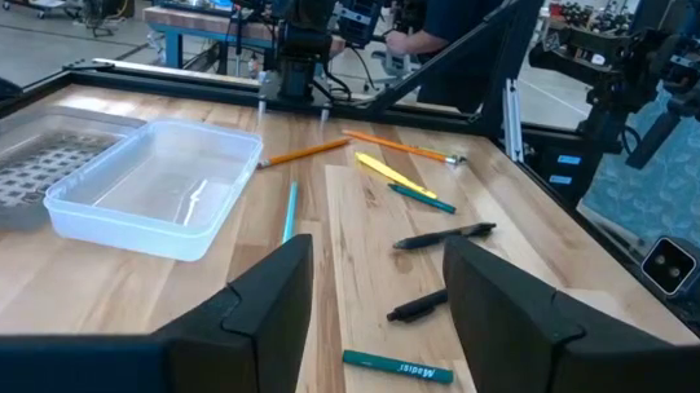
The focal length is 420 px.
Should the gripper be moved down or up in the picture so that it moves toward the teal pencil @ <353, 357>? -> down
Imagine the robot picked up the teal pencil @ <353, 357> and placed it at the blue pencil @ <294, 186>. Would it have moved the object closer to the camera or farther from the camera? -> farther
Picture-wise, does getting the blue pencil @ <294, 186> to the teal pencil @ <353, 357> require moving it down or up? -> down
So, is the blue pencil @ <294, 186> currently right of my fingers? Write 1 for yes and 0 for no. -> 0
